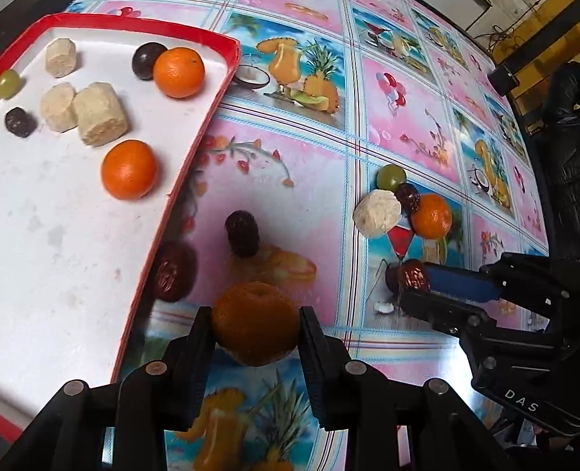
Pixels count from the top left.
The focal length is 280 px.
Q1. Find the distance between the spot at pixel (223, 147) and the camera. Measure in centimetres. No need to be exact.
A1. 18 centimetres.

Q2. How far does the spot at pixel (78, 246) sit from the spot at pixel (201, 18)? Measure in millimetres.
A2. 238 millimetres.

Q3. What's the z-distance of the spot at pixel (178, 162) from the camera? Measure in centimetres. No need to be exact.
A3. 16 centimetres.

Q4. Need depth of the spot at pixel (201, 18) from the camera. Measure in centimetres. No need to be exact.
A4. 21 centimetres.

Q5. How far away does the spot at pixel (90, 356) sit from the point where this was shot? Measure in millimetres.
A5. 117 millimetres.

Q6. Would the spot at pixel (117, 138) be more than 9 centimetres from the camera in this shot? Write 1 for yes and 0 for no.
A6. 1

